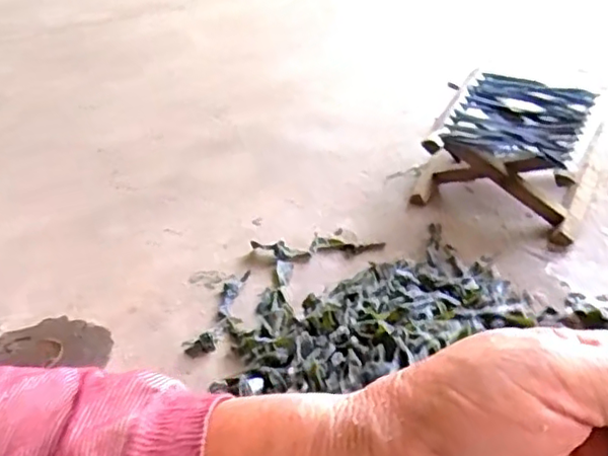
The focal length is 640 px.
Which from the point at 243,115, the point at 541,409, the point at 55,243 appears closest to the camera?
the point at 541,409

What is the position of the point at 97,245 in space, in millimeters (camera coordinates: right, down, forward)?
(-331, 28, 1005)

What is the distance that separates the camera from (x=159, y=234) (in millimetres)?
1021

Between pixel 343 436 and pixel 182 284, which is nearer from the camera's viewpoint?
pixel 343 436

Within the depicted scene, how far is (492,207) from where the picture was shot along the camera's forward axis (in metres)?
1.078

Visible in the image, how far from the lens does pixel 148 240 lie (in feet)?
3.308

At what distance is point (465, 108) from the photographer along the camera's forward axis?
1052mm

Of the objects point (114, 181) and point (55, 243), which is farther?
point (114, 181)

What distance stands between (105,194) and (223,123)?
294 mm

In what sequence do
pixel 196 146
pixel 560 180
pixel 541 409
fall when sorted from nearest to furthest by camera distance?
pixel 541 409
pixel 560 180
pixel 196 146

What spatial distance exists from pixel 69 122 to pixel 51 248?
1.391 feet

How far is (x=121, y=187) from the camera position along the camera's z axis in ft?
3.749

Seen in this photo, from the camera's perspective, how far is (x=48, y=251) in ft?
3.299

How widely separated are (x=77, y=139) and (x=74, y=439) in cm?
119.1

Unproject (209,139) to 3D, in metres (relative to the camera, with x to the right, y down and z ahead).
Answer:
(-0.189, -0.177, 1.263)

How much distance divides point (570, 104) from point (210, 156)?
2.091ft

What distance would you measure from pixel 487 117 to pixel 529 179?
0.122m

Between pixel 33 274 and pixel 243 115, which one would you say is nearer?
pixel 33 274

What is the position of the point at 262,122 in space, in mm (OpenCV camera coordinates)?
(-96, -248, 1488)

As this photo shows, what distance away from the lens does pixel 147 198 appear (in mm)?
1153

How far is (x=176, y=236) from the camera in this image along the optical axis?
102.8cm

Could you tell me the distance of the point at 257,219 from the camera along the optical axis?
108.2 cm

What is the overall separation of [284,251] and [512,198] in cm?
40.0
